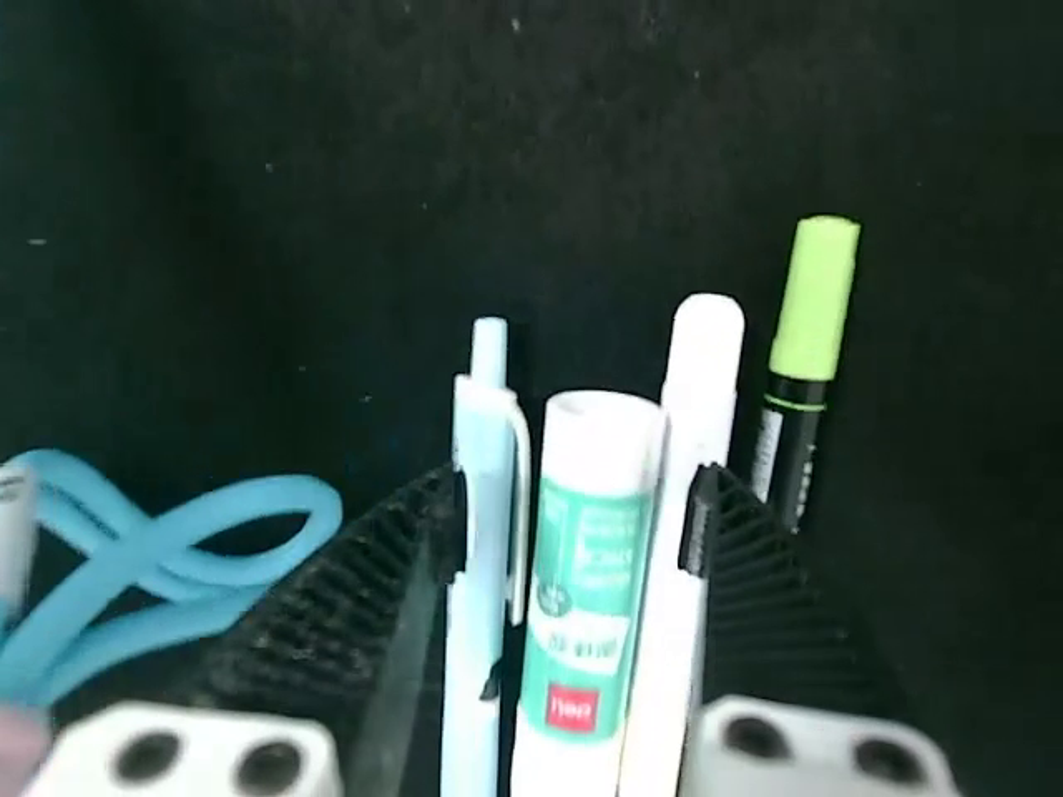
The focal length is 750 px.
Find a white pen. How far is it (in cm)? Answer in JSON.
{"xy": [482, 532], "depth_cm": 13.1}
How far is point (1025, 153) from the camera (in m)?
0.128
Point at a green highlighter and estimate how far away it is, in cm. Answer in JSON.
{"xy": [809, 349], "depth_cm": 13.2}
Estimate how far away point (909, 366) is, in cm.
13.7
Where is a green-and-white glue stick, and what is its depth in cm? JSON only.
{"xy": [590, 565], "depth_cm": 12.8}
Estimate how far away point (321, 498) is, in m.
0.144
